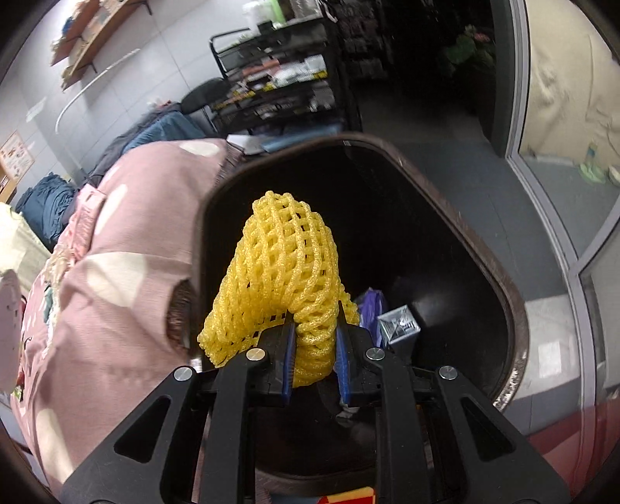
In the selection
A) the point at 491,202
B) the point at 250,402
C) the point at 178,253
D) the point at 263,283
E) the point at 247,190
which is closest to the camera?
the point at 250,402

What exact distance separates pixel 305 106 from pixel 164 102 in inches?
47.26

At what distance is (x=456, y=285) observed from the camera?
6.49 inches

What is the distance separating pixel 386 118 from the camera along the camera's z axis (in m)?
1.622

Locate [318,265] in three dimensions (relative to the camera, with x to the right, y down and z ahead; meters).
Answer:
(0.002, 0.006, 0.099)

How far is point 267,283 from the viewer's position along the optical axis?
3.79 inches

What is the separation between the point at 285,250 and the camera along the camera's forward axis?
0.325 feet

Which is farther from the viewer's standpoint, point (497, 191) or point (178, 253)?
point (497, 191)

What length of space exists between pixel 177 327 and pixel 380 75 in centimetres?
317.9

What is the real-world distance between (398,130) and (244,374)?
1.774 m

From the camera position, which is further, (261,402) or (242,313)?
(242,313)

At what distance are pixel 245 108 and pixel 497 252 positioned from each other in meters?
1.001

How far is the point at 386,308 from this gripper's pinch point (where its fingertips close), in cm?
26.6

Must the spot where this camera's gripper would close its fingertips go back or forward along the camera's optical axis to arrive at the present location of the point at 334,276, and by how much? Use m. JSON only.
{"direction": "back", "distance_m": 0.025}

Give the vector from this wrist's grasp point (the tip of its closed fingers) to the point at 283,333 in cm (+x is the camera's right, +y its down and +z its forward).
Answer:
(-1.3, -0.4, -4.1)

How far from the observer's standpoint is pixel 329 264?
0.103 metres

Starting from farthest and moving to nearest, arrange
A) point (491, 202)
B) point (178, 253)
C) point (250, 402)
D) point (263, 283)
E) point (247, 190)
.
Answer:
1. point (491, 202)
2. point (247, 190)
3. point (178, 253)
4. point (263, 283)
5. point (250, 402)

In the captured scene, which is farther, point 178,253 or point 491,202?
point 491,202

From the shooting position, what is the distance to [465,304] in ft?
0.511

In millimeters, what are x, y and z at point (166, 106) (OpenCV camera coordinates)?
(-792, -767, 920)

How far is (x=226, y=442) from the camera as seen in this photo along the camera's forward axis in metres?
0.039

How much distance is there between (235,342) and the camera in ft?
0.333

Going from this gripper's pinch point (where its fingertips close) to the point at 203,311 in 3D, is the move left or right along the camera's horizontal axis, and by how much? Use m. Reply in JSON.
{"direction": "left", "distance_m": 0.082}

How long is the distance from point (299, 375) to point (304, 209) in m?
0.078

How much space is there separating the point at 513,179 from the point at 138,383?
59.52 inches

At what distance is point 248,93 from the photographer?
48.0 cm

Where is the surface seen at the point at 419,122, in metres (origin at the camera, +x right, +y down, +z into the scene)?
(0.794, -0.965, 1.488)
